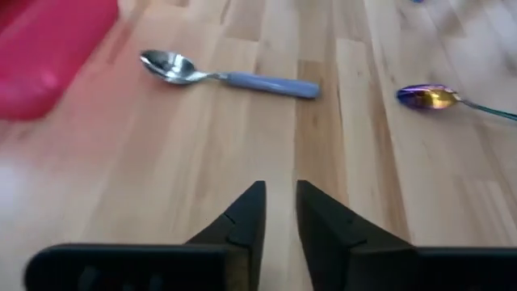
What forward distance along the tool axis separates the fingertips from the smooth lavender spoon handle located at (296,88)? Close to 15 cm.
Left or right: which way must the jaws travel to line up with the smooth lavender spoon handle? From what I can see, right.
